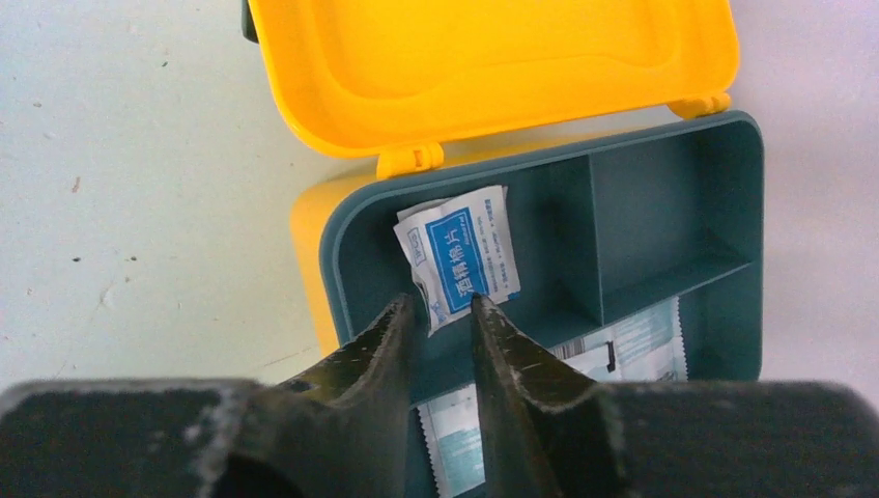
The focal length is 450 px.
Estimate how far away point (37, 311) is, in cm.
20.6
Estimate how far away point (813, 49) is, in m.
0.328
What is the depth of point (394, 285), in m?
0.168
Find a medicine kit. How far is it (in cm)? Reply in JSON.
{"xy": [404, 77], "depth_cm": 16.8}
